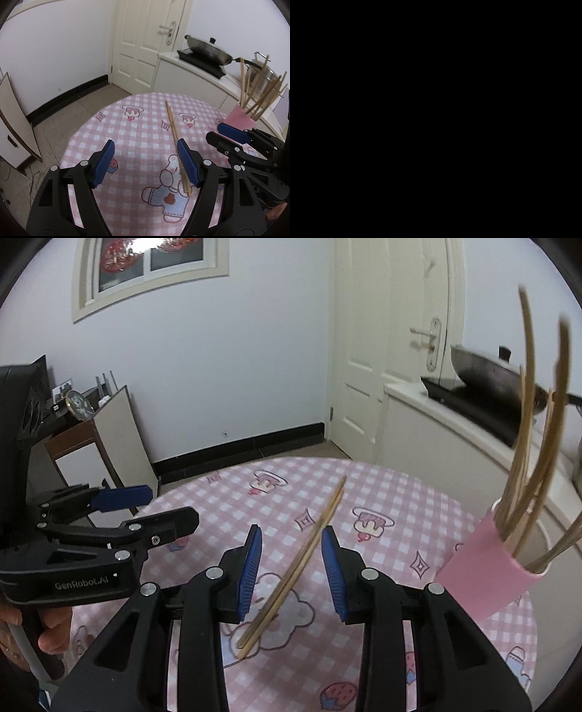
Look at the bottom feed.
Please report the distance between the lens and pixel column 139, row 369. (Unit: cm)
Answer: around 103.0 cm
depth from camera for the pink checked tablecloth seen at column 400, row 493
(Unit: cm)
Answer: around 28.6 cm
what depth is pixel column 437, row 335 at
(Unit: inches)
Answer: around 25.2 in
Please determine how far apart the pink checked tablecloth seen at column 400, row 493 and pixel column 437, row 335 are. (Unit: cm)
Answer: around 83.3 cm
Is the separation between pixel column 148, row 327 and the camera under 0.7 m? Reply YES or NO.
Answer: NO
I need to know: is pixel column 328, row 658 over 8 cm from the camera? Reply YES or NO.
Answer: YES
